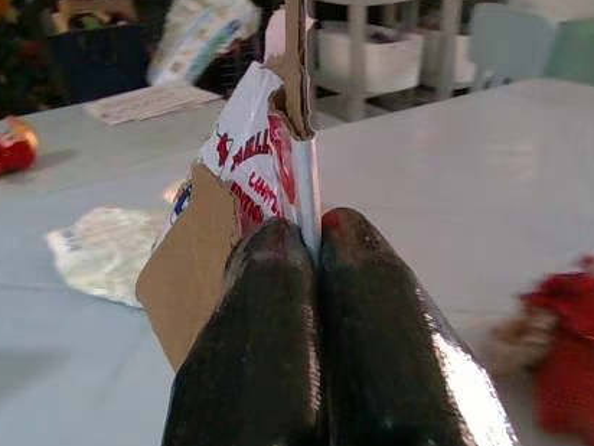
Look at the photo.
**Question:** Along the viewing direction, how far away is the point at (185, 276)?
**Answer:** The depth is 15.0 cm.

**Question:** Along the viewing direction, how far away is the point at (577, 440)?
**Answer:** The depth is 22.9 cm.

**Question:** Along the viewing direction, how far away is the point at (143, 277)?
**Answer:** The depth is 16.5 cm.

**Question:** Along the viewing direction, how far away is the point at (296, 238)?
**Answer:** The depth is 8.5 cm.

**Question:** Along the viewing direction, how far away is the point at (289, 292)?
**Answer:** The depth is 6.9 cm.

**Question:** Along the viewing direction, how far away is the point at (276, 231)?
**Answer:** The depth is 8.5 cm.

